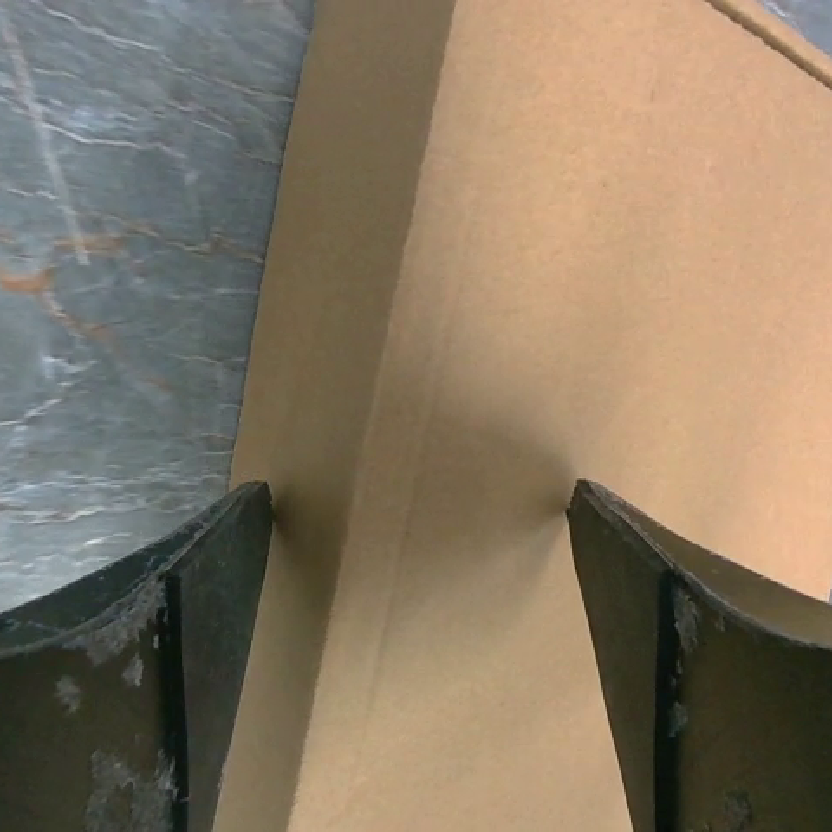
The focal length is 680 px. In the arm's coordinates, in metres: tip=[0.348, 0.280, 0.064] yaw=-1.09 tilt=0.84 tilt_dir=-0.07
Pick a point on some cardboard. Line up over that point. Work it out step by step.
Cardboard: pixel (607, 243)
Where the gripper would land: (418, 499)
Gap right in the image ≈ 0.036 m
Gap up in the image ≈ 0.054 m
Image right, in the arm's axes = (cos(yaw), sin(yaw)) = (cos(-1.09), sin(-1.09)) = (0.462, -0.887)
Image up, in the arm's axes = (-sin(yaw), cos(yaw)) = (0.887, 0.462)
Move = gap right · image right + gap up · image up = 0.036 · (0.462, -0.887) + 0.054 · (0.887, 0.462) = (0.065, -0.007) m
Goal = tip + move = (0.348, 0.280) + (0.065, -0.007) = (0.413, 0.273) m
Distance to move = √(0.065² + (-0.007)²) = 0.065 m
Lined up already (within 0.02 m)? 0.065 ≥ 0.02, so no
